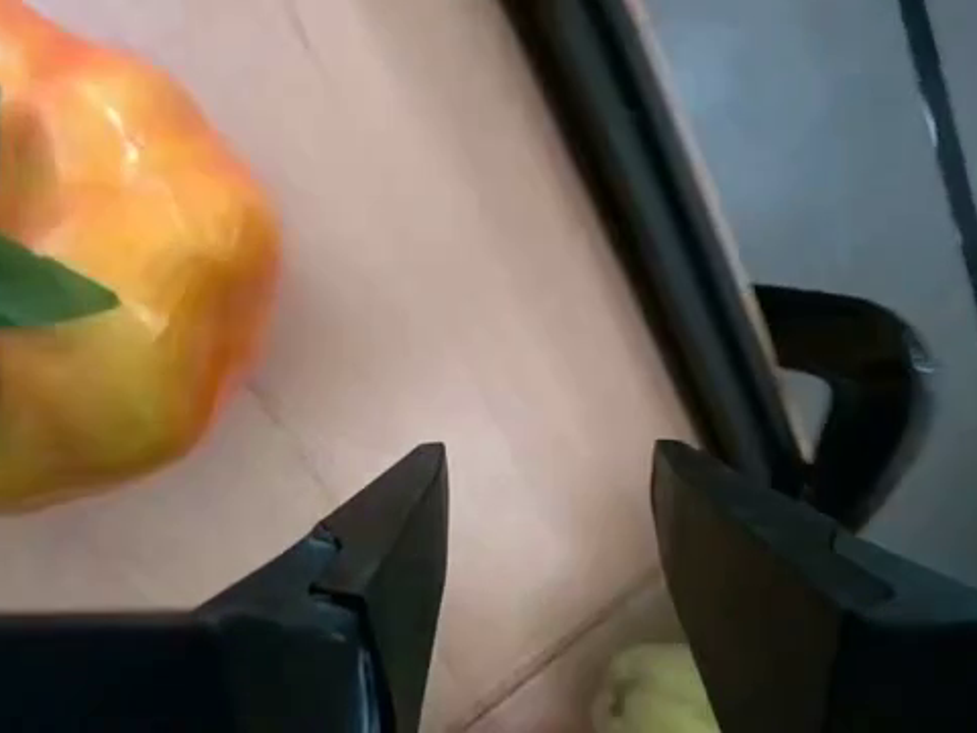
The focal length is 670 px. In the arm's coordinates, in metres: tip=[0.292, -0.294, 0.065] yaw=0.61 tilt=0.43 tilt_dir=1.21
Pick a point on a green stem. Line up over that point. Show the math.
Green stem: pixel (21, 265)
Going straight down, the gripper lands at: (421, 409)
Offset right in the picture ≈ -0.070 m
Offset up in the picture ≈ 0.033 m
Picture right, in the arm's axes = (cos(yaw), sin(yaw)) = (cos(0.61), sin(0.61)) = (0.820, 0.573)
Picture up, in the arm's axes = (-sin(yaw), cos(yaw)) = (-0.573, 0.820)
Move = offset right × picture right + offset up × picture up = -0.070 × (0.820, 0.573) + 0.033 × (-0.573, 0.820) = (-0.076, -0.013) m
New position = tip + move = (0.292, -0.294) + (-0.076, -0.013) = (0.216, -0.307) m
Length of the move = √((-0.076)² + (-0.013)²) = 0.077 m
Lined up before the move (within 0.02 m)? 0.077 ≥ 0.02, so no
